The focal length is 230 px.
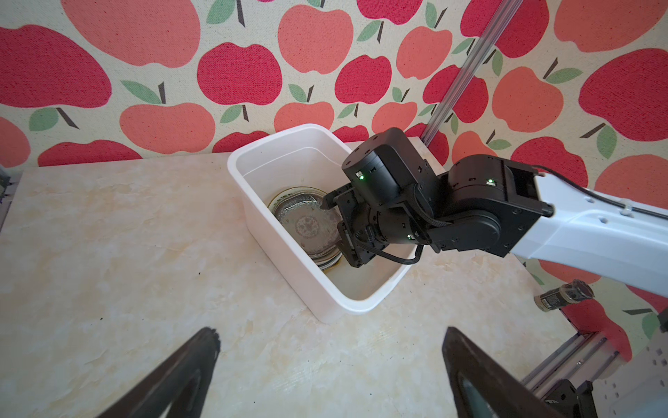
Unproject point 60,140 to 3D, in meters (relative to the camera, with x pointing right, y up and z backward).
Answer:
(-0.563, 0.126, -0.486)

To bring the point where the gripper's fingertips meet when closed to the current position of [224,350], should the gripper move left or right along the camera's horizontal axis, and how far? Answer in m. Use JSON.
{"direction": "left", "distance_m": 0.173}

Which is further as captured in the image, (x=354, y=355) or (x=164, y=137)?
(x=164, y=137)

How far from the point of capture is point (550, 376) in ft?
1.62

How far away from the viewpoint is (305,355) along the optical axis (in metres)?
0.41

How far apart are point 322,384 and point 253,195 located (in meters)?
0.32

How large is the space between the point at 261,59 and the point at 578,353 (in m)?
0.97

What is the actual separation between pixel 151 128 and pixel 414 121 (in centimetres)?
82.7

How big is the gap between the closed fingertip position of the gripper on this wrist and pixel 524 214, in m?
0.19

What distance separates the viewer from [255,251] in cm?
50.3

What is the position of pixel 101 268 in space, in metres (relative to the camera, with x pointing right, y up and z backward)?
(-0.407, -0.106, -0.415)

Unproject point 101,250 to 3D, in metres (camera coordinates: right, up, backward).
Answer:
(-0.422, -0.080, -0.431)

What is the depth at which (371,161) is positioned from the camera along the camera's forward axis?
225 mm

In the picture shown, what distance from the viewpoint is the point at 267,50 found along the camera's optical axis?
522mm

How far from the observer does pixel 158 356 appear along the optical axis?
1.195 ft

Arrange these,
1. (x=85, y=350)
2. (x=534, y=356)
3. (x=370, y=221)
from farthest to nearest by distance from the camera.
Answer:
(x=534, y=356), (x=85, y=350), (x=370, y=221)

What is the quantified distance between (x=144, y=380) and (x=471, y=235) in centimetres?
22.4

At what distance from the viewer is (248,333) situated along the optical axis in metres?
0.41

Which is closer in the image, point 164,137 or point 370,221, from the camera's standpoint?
point 370,221

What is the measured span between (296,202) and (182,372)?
1.517 feet

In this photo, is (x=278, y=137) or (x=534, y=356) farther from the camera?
(x=534, y=356)

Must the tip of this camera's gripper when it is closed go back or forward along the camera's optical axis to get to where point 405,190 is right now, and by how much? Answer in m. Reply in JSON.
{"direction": "forward", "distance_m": 0.135}

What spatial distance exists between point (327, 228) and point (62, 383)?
0.46m

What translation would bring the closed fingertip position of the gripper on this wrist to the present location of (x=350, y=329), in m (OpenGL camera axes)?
(0.042, -0.177, -0.361)

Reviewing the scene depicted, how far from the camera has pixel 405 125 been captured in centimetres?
88.8

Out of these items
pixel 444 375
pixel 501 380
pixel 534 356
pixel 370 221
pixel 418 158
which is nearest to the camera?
pixel 501 380

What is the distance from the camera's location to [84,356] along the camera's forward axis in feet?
1.13
